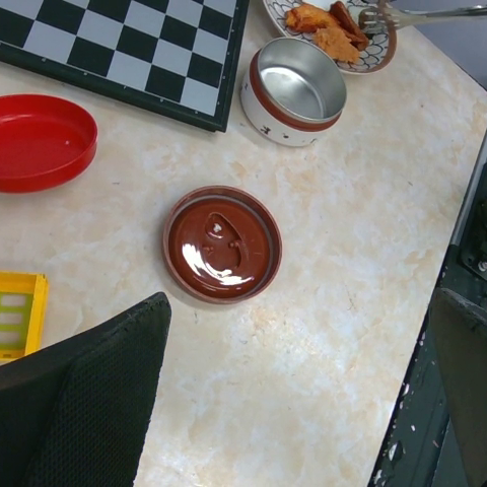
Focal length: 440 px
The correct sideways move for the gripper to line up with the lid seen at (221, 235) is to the left.
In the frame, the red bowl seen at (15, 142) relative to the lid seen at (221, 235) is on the left.
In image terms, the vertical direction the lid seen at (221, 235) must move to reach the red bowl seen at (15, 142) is up.
